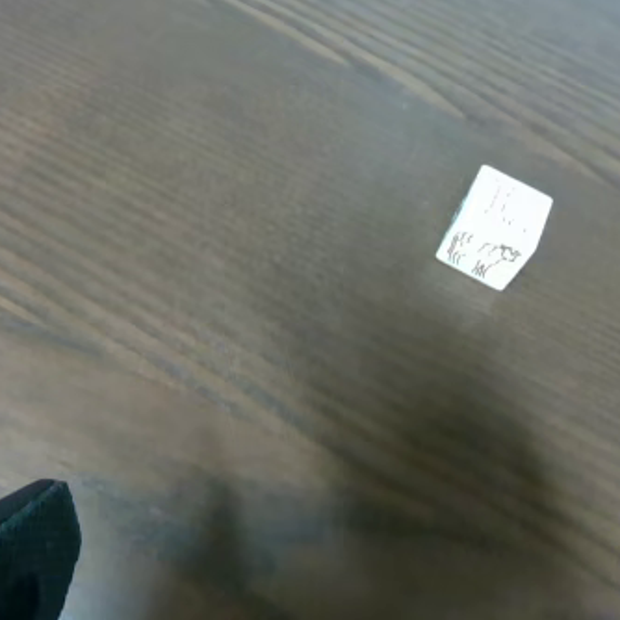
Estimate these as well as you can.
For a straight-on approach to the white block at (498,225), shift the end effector 2.2 inches right and 0.0 inches up.
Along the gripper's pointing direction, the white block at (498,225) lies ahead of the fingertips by 5.4 inches.
